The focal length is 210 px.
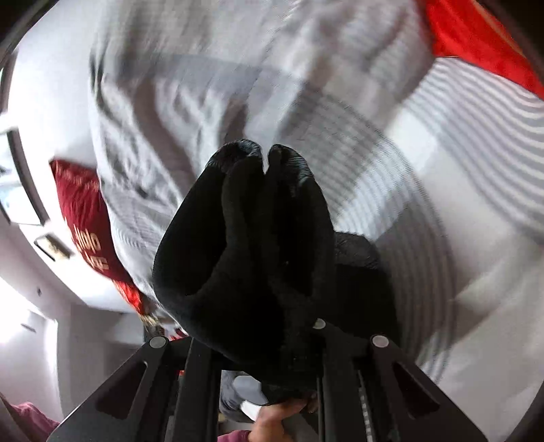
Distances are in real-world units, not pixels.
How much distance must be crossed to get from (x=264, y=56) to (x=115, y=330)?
3.79m

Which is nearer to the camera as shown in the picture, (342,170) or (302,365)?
(302,365)

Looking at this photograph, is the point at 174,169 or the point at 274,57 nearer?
the point at 274,57

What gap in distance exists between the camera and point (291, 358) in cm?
7.0

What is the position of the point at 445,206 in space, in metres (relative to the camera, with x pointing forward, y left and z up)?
(0.152, -0.173, 0.023)

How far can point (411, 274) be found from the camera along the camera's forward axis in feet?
0.59

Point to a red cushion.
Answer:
(88, 217)

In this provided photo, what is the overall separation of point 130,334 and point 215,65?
3.69m

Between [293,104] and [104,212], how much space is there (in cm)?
70.1

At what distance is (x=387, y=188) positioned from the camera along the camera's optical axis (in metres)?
0.23

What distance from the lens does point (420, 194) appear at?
0.18 meters

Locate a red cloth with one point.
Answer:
(476, 37)

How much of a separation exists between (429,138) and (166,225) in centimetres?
57.2

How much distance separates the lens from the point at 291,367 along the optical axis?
7.0 cm

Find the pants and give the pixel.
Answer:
(244, 244)

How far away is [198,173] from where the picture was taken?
1.093ft

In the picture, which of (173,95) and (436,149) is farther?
(173,95)

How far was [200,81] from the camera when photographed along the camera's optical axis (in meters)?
0.23

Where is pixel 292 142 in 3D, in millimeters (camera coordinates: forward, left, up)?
(264, -30, 117)

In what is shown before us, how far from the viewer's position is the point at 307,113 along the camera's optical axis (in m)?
0.23
